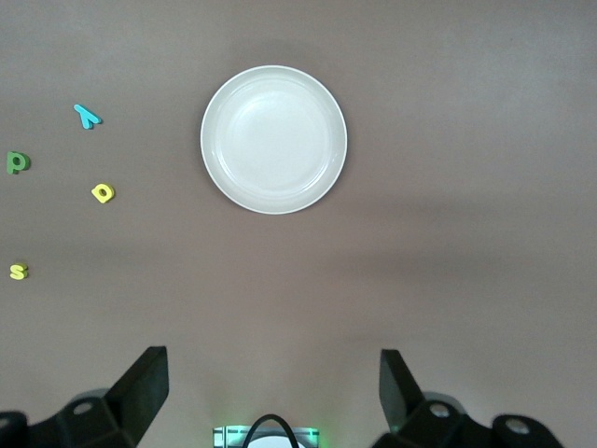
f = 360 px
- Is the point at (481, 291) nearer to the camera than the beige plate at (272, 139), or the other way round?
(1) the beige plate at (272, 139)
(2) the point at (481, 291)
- 1
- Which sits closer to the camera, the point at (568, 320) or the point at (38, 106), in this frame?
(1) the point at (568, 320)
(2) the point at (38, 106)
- 2
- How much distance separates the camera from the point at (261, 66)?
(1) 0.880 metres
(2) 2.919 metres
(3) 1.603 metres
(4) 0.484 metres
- 4
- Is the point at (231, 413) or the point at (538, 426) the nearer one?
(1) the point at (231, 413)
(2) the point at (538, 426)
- 2
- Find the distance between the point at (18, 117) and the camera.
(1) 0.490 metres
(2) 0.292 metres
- 1
